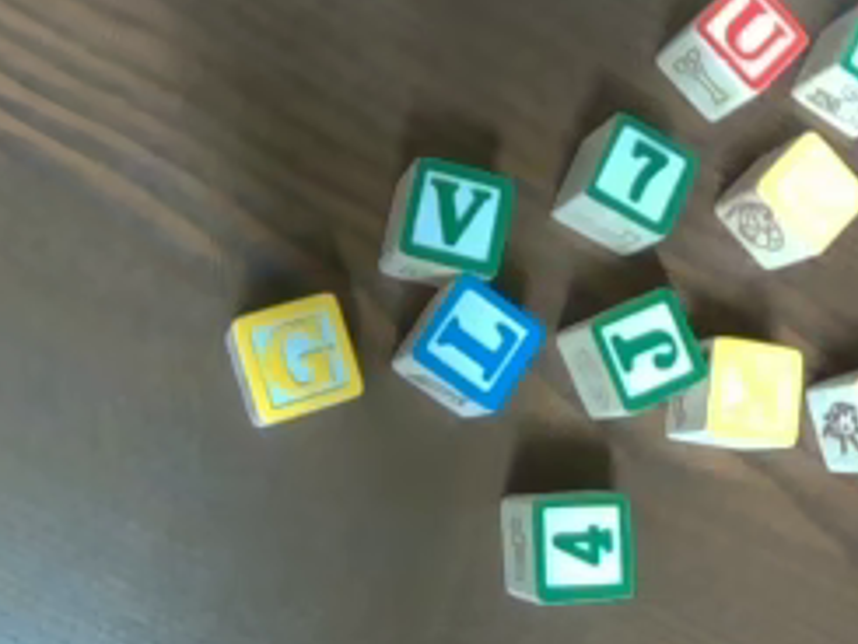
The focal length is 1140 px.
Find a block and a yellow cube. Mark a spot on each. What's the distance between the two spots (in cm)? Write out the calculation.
Block: at (796, 201), depth ≈ 35.7 cm
Yellow cube: at (733, 411), depth ≈ 34.4 cm
Gap in the image plane ≈ 6.9 cm
Depth gap = 35.7 - 34.4 = 1.3 cm
Total distance = √(gap in the image plane² + depth gap²) = √(6.9² + 1.3²) = 7.0 cm
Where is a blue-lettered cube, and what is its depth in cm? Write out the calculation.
Location: (478, 337)
Edge pixels: (435, 400), (506, 300)
Apparent size = √((506 - 435)² + (400 - 300)²) = 123 px
Real size ≈ 3.5 cm
Distance = focal length · real size / apparent size = 1140 · 3.5 / 123 = 32.4 cm
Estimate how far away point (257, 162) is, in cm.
34.9
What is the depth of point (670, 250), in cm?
37.8
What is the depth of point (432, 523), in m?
0.349
